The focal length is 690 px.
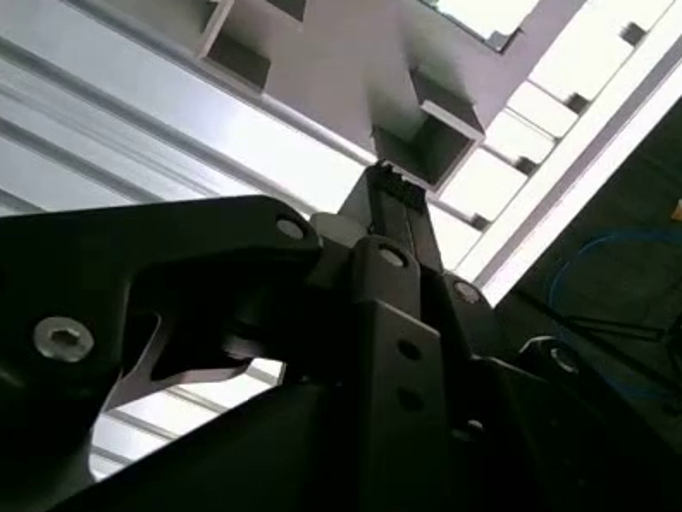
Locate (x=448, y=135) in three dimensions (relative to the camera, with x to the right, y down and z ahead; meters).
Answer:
(0.050, -0.056, 0.318)

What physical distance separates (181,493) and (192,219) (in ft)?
0.161

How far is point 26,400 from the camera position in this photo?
2.78 inches

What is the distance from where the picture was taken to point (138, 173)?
1.160 ft

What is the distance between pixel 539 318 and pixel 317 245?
139.3 centimetres

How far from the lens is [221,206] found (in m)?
0.114

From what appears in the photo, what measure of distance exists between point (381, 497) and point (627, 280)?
1.442m

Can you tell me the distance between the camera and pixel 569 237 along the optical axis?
133.8 cm

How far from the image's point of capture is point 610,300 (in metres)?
1.420

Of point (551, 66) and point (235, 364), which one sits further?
point (551, 66)

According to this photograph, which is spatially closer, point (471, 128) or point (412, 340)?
point (412, 340)

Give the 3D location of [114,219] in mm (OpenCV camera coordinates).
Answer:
(-33, -5, 98)

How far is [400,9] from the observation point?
0.308 meters

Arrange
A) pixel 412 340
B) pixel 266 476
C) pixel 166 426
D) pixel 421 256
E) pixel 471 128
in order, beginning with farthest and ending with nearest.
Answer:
pixel 166 426 > pixel 471 128 > pixel 421 256 > pixel 412 340 > pixel 266 476

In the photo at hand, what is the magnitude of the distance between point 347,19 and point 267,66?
4.2cm

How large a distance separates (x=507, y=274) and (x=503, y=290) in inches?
0.40

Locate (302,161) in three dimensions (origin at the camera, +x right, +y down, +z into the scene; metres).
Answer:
(-0.020, -0.049, 0.351)

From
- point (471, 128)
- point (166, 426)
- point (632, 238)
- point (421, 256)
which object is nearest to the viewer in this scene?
point (421, 256)

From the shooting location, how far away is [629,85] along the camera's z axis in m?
0.333

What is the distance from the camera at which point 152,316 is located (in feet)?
0.333

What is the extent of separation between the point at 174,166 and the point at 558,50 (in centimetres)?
19.8

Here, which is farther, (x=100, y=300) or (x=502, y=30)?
(x=502, y=30)

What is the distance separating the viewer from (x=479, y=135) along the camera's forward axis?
0.298 meters
